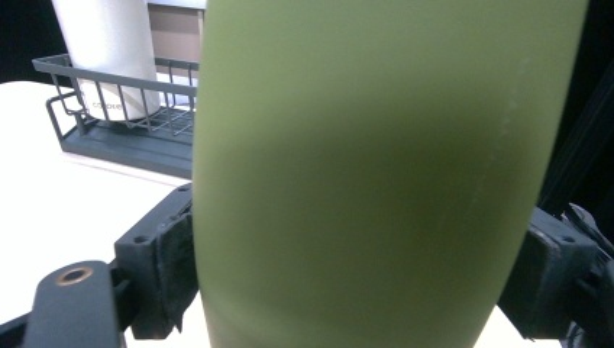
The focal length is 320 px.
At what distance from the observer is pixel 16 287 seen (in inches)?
8.48

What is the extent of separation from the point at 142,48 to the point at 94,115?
0.304 ft

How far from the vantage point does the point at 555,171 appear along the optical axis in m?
1.166

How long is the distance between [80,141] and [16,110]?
0.200 meters

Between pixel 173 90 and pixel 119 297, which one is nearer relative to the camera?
pixel 119 297

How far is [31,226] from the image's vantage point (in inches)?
10.44

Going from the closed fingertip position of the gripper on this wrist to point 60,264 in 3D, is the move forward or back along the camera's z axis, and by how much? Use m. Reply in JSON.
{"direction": "forward", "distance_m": 0.121}

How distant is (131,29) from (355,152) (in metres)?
0.350

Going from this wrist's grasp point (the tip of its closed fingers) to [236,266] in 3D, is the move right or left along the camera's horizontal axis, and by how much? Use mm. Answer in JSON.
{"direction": "left", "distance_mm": 22}

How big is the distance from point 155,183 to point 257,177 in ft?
1.053

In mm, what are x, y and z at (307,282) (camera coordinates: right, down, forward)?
(0, 19, 56)

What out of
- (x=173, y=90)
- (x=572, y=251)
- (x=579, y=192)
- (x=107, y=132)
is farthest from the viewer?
(x=579, y=192)

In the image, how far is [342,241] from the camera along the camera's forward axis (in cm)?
5.2

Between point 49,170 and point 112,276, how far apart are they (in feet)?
1.195

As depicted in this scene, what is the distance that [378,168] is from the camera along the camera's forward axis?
4.8 centimetres

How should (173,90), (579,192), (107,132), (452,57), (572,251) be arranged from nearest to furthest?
(452,57)
(572,251)
(173,90)
(107,132)
(579,192)

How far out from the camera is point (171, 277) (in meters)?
0.071

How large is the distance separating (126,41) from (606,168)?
1517 millimetres

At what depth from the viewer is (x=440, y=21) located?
0.042 metres

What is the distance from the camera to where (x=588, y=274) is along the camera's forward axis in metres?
0.067

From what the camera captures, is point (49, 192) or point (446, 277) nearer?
point (446, 277)

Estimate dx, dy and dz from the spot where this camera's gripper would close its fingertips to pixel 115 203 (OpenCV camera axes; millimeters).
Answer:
(-192, 22, 187)

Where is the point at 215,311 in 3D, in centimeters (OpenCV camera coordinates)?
(-2.0, 3.0, 6.8)

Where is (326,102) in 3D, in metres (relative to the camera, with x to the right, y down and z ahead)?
(0.003, -0.010, 0.046)

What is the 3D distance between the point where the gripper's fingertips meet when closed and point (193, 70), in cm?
34.8

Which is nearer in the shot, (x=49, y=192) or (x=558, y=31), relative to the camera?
(x=558, y=31)

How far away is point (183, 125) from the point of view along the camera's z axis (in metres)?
0.386
